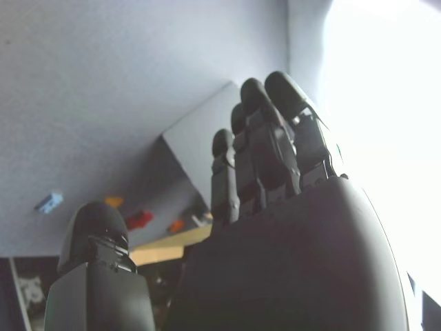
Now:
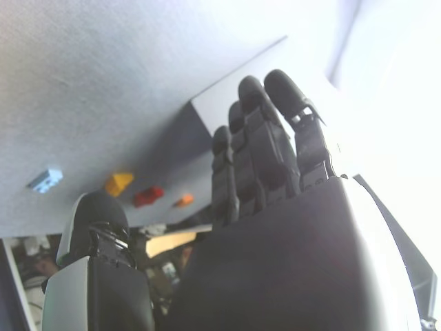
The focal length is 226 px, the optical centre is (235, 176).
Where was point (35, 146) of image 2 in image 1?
[42, 174]
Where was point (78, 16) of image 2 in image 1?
[70, 85]
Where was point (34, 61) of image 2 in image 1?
[42, 114]
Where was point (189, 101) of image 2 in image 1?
[161, 135]
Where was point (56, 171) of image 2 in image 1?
[58, 194]
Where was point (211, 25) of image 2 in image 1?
[165, 82]
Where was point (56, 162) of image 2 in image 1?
[58, 187]
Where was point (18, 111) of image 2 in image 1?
[30, 148]
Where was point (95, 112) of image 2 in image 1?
[86, 147]
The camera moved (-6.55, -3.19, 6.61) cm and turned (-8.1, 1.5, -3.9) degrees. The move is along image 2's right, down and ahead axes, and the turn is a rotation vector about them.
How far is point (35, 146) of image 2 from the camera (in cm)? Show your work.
Match in image 1: (42, 174)
Lens distortion: small
Corrected for the turn = (42, 174) rotated by (8.1, -1.5, 3.9) degrees = (30, 127)
Shift in y = 127 - 146 = -19 px
Pixels from centre = 127 - 176 = -49 px
Depth = (focal length · move down - pixels from centre · move ahead) / shift = (226 · (-3.19) - (-49) · 6.61) / (-19) = (-720.94 - (-323.89)) / (-19) = -397.05 / (-19) = 20.9 cm
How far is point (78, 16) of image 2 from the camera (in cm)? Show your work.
Match in image 1: (70, 85)
Lens distortion: small
Corrected for the turn = (70, 85) rotated by (8.1, -1.5, 3.9) degrees = (56, 30)
Shift in x = 56 - 78 = -22 px
Pixels from centre = 56 - 235 = -179 px
Depth = (focal length · move right - pixels from centre · move ahead) / shift = (226 · (-6.55) - (-179) · 6.61) / (-22) = (-1480.3 - (-1183.19)) / (-22) = -297.11 / (-22) = 13.5 cm
